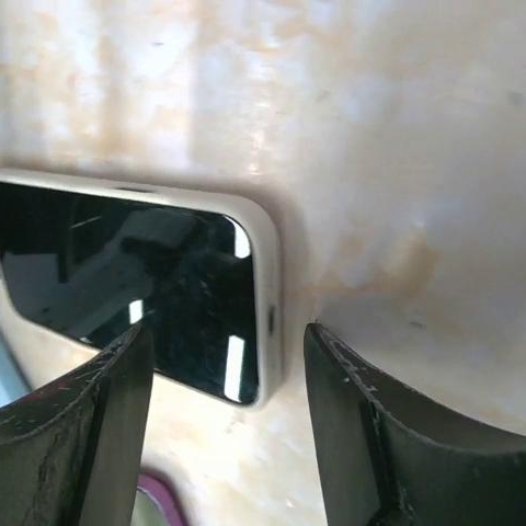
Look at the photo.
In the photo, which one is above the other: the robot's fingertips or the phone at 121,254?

The phone at 121,254.

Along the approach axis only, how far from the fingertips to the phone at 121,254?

3.2 centimetres.

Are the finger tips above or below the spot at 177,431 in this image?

Above.

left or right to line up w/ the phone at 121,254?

Left.

